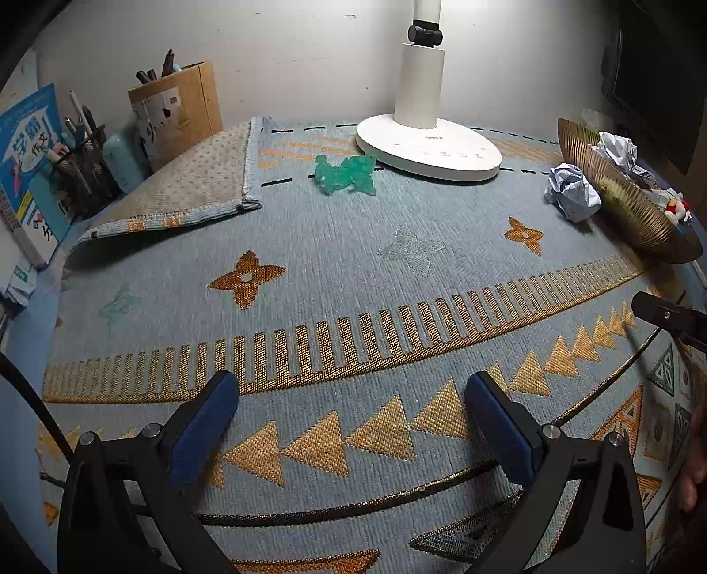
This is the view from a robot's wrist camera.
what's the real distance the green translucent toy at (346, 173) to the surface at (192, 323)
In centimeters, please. 15 centimeters.
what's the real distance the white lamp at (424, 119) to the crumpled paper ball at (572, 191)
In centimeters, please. 17 centimeters.
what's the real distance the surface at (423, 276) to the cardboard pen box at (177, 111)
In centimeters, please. 26 centimeters.
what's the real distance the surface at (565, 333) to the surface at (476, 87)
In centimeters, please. 37 centimeters.
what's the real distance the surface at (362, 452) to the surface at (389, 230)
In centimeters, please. 13 centimeters.
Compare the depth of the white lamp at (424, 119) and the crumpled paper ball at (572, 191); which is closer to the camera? The crumpled paper ball.
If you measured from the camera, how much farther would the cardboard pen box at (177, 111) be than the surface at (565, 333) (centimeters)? 4 centimeters.
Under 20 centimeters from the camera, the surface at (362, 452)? Yes.
